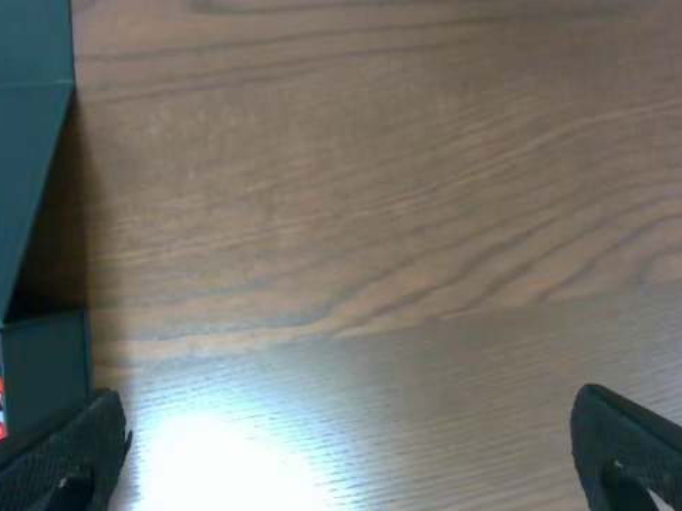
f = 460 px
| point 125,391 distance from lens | 336 mm |
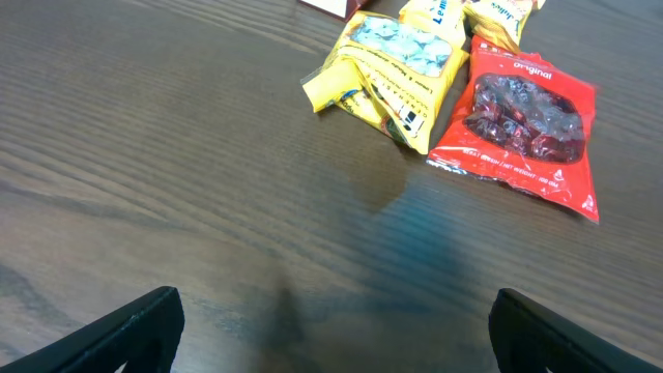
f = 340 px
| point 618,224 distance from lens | 233 mm |
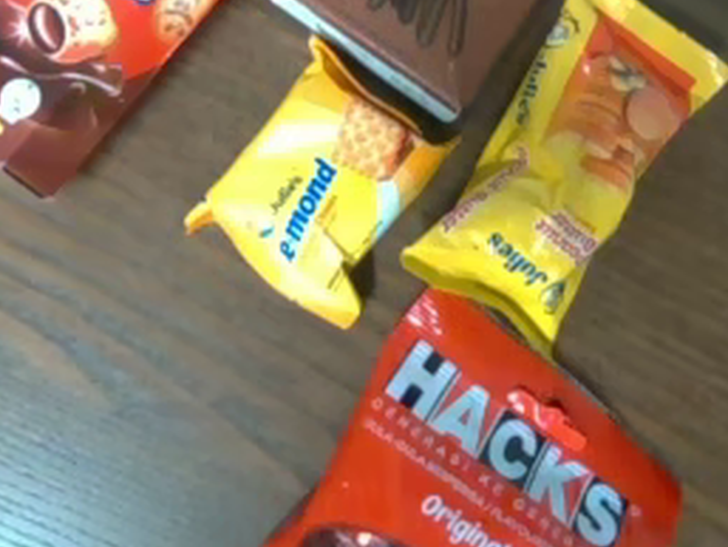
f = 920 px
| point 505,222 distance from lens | 287 mm |
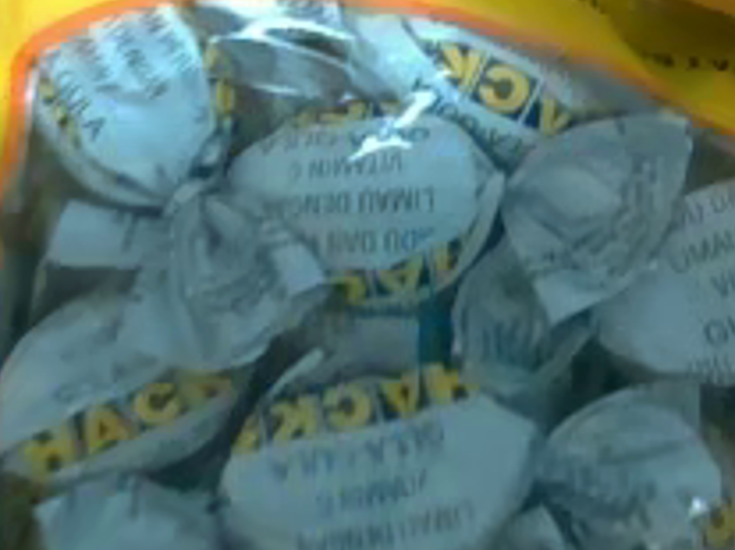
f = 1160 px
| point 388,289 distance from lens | 104 mm |
